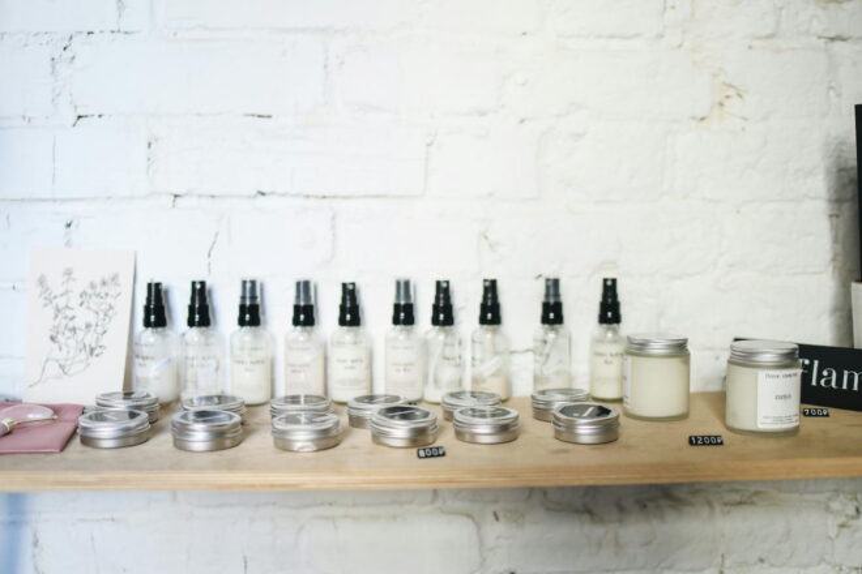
Depth comparison between the botanical illustration card at (77, 322) and the metal candle lid at (114, 428): which is farther? Reply in plain English. Answer: That's the botanical illustration card.
Find the bigger object: the metal candle lid at (114, 428) or the clear glass spray bottle at (251, 350). Reply in plain English. Answer: The clear glass spray bottle is physically larger.
Compared to 0.02 m, is the clear glass spray bottle at (251, 350) wider? Answer: Yes.
need width of the glass candle jar at (763, 388)
I need it in m. Reply in plain English. Answer: The glass candle jar at (763, 388): about 0.065 m.
Quick question, how long is the silver tin lid at (205, 424)? I need it in m. Reply in plain English. Answer: close to 0.061 m
How far from the camera would you say the glass candle jar at (763, 388) is? I need it in m. Reply in plain English. Answer: The glass candle jar at (763, 388) sits about 1.028 m away.
the botanical illustration card at (77, 322) how wide
I need it in m. Reply in plain English. Answer: Around 0.105 m, I'd say.
In the real world, how long is the botanical illustration card at (77, 322)? I need it in m. Reply in plain English. Answer: That's around 0.160 m.
